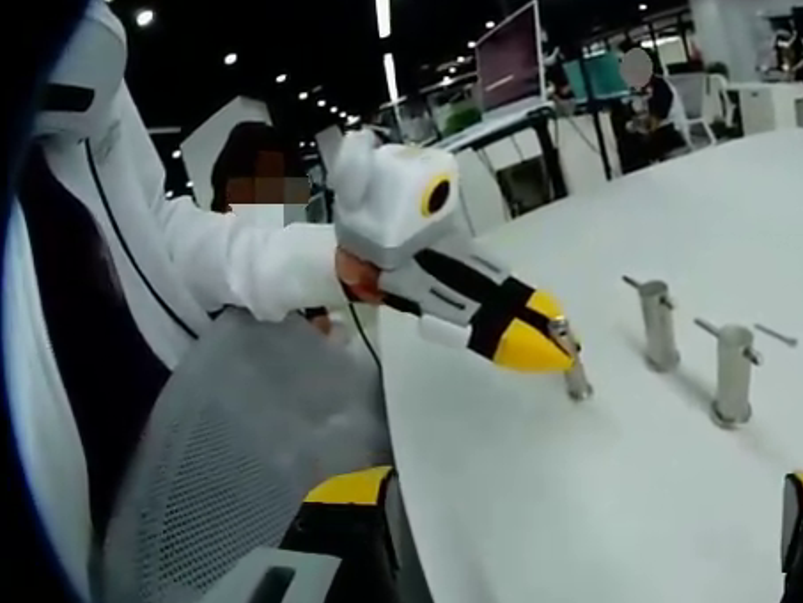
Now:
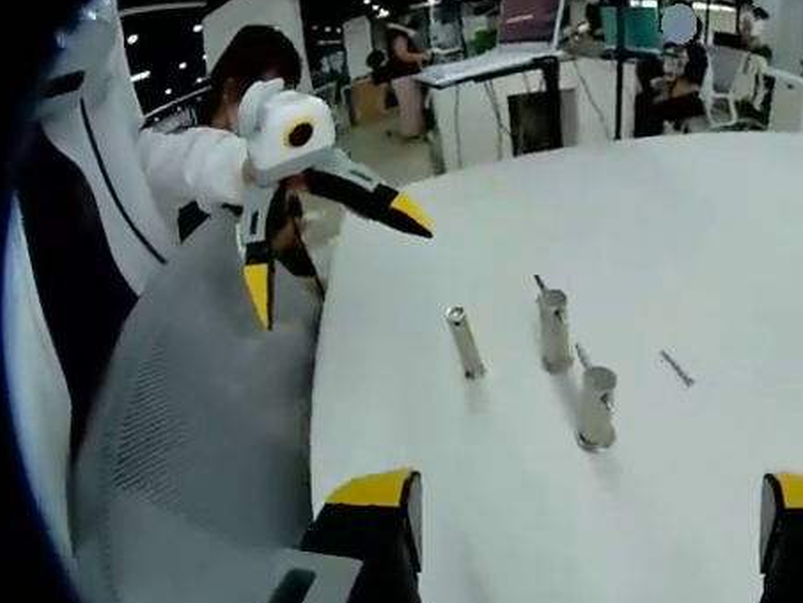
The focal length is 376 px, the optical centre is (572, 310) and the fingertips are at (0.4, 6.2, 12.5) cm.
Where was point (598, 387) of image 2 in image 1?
[736, 343]
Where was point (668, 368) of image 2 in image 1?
[768, 337]
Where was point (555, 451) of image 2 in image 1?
[695, 435]
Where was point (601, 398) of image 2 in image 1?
[743, 353]
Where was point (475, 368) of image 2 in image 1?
[582, 387]
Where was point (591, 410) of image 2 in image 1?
[729, 375]
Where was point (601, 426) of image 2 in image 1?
[740, 398]
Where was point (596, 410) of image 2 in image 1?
[737, 371]
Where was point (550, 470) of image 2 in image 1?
[695, 454]
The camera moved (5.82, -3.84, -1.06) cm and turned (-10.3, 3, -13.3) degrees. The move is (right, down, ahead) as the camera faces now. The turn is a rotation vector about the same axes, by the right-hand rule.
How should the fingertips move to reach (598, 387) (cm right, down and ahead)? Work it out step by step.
Match in image 1: (736, 343)
Lens distortion: too large to triangulate
Estimated depth ≈ 19.1 cm
Right of the camera = (x − centre x) × depth / focal length = (598 − 572) × 19.1 / 376 = 1.3 cm
Down from the camera = (y − centre y) × depth / focal length = (387 − 310) × 19.1 / 376 = 3.9 cm
Offset = (right, down, depth) − fingertips = (1.3, 3.9, 19.1) − (0.4, 6.2, 12.5) = (0.9, -2.3, 6.6) cm
Between the fingers? no
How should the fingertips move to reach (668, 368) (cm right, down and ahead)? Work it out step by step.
Match in image 1: (768, 337)
Lens distortion: too large to triangulate
Estimated depth ≈ 27.8 cm
Right of the camera ≈ 7.3 cm
Down from the camera ≈ 4.4 cm
Offset = (right, down, depth) − fingertips = (7.3, 4.4, 27.8) − (0.4, 6.2, 12.5) = (6.9, -1.8, 15.3) cm
Between the fingers? no
